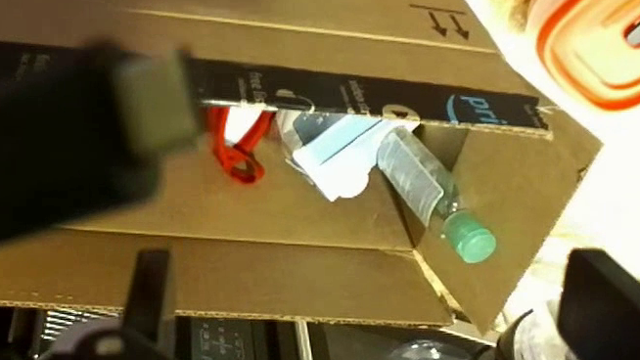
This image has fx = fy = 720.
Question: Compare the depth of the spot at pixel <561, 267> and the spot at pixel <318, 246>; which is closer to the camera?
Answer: the spot at pixel <318, 246>

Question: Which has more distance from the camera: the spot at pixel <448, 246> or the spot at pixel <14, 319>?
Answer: the spot at pixel <14, 319>

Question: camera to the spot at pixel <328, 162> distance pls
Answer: roughly 51.1 cm

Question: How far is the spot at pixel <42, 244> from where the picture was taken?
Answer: roughly 44.3 cm

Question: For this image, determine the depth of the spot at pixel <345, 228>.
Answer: roughly 54.1 cm

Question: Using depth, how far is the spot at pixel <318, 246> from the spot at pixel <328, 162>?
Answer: roughly 6.1 cm

